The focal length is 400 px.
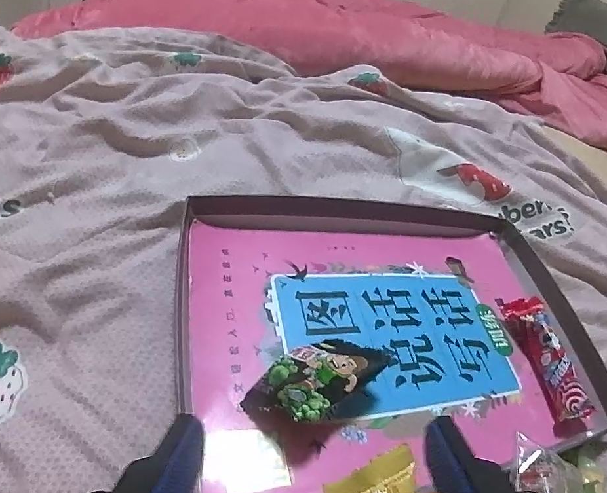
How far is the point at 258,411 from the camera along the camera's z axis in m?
0.205

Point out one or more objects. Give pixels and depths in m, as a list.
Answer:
- pink duvet [392,38]: 0.696 m
- green-and-black snack packet [313,389]: 0.191 m
- strawberry bedspread [64,260]: 0.240 m
- shallow dark-rimmed tray [345,207]: 0.330 m
- red snack packet [548,366]: 0.247 m

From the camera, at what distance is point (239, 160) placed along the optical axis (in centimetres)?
38.1

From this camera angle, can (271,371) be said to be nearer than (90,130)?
Yes

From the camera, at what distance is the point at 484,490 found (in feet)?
0.233

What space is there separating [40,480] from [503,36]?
1.608 meters

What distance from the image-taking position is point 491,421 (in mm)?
223

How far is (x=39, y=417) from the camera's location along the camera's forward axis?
0.171 metres

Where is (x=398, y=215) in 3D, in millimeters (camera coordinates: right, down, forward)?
(81, -28, 344)

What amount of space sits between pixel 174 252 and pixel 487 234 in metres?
0.285

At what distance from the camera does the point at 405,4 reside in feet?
4.223

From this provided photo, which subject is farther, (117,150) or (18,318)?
(117,150)

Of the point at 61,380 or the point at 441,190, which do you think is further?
the point at 441,190

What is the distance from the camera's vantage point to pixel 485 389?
243 millimetres

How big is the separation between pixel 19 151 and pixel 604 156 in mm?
1238

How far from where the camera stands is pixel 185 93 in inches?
16.94

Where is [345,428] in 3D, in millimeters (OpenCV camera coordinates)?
(23, 100, 206)

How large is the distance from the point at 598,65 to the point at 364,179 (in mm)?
1499
